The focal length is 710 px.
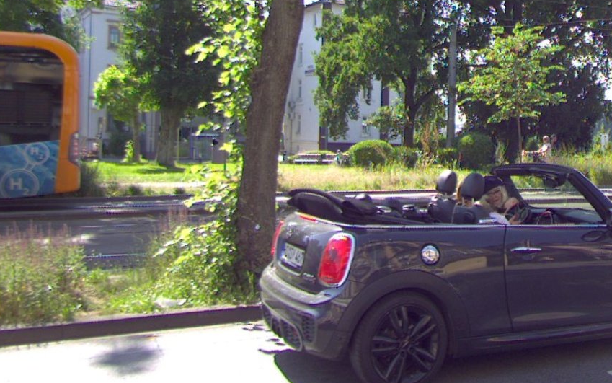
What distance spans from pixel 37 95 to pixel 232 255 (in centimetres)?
901

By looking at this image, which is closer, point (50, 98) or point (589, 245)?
point (589, 245)

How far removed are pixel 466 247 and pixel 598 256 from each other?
1124 millimetres

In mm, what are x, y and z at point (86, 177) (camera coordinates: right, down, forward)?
(-4052, -302, 14799)

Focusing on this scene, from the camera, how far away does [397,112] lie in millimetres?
52904

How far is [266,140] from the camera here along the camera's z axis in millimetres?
7319

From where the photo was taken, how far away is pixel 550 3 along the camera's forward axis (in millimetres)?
37127

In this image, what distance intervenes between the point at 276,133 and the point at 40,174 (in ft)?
28.7

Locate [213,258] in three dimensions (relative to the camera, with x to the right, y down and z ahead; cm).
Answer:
(-87, 63, 745)

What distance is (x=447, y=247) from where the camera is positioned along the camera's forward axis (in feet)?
14.6

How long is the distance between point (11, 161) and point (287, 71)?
903cm

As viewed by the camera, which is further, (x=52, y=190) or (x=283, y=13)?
(x=52, y=190)

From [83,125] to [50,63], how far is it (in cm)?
125

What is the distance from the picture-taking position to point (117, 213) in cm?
1393

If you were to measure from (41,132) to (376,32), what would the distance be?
2193cm

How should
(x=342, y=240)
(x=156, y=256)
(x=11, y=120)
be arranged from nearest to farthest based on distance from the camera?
(x=342, y=240) < (x=156, y=256) < (x=11, y=120)

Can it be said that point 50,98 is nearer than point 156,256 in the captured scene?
No

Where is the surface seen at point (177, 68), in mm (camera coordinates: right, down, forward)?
(-7004, -6733, 42302)

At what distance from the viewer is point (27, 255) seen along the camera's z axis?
6.88 metres

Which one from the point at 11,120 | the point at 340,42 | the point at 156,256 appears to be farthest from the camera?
the point at 340,42

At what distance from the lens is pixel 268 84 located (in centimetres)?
723

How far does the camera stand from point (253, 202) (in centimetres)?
734

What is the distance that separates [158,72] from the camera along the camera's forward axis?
42.0m
